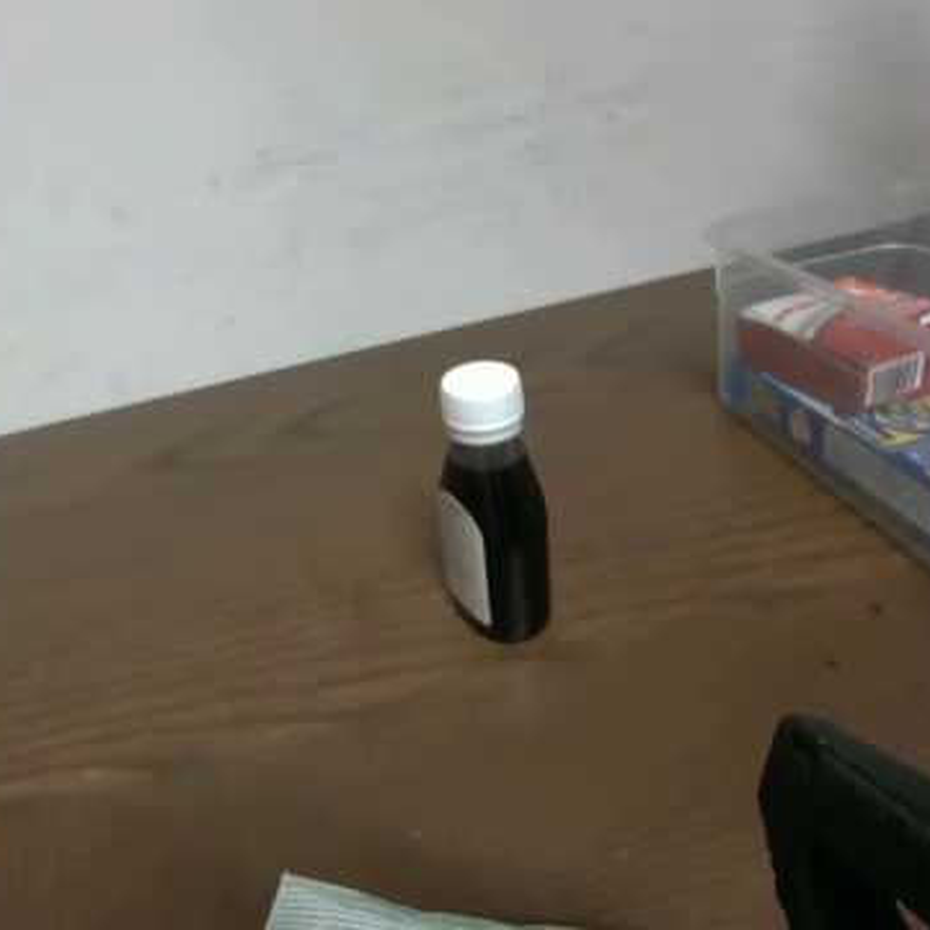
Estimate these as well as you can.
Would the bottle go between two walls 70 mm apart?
yes
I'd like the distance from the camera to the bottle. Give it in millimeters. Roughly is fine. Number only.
313
